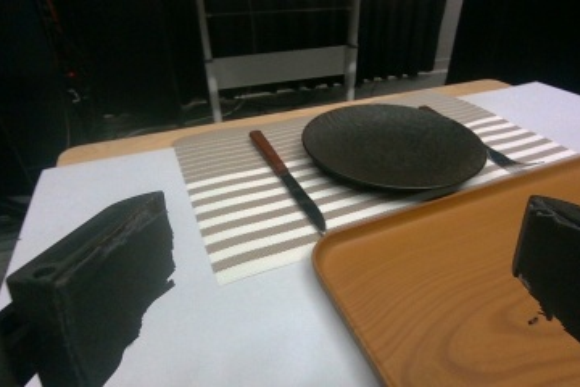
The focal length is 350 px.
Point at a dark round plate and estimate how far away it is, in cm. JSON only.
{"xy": [395, 145], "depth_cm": 42.6}
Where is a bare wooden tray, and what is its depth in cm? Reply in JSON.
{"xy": [442, 291], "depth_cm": 25.4}
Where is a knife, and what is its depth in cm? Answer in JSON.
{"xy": [287, 178], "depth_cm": 36.9}
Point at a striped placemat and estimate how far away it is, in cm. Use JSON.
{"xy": [242, 210], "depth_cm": 33.5}
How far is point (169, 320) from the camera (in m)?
0.237
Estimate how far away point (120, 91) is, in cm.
169.6
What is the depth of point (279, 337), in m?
0.227
